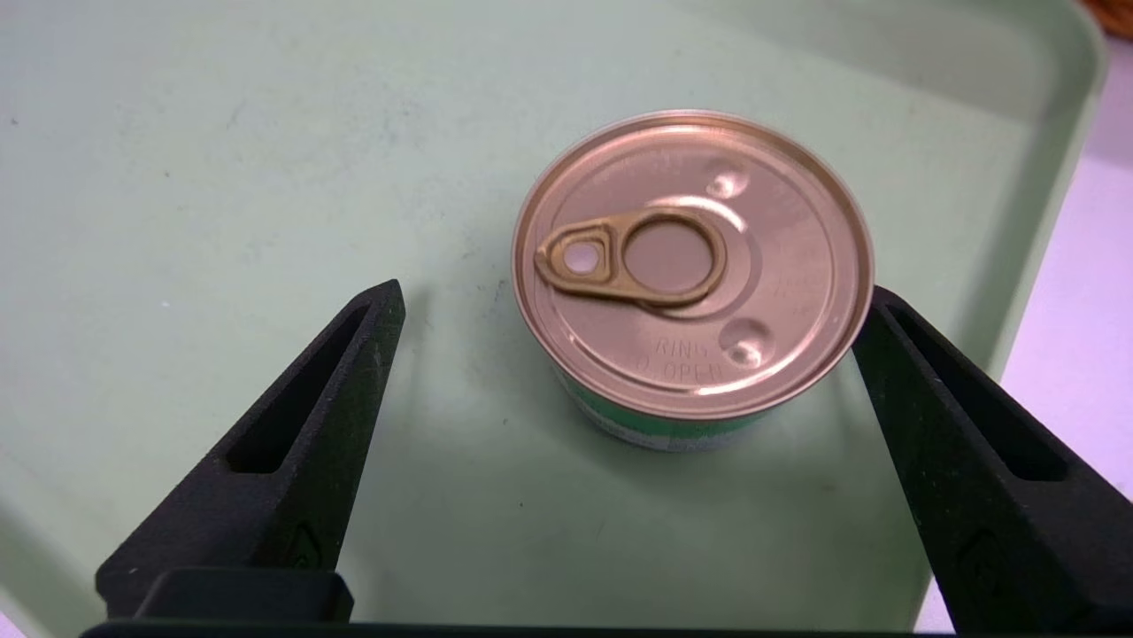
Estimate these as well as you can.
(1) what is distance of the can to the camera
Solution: about 11.0 centimeters
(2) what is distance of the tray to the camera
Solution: about 17.5 centimeters
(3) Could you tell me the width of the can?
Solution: about 6.6 centimeters
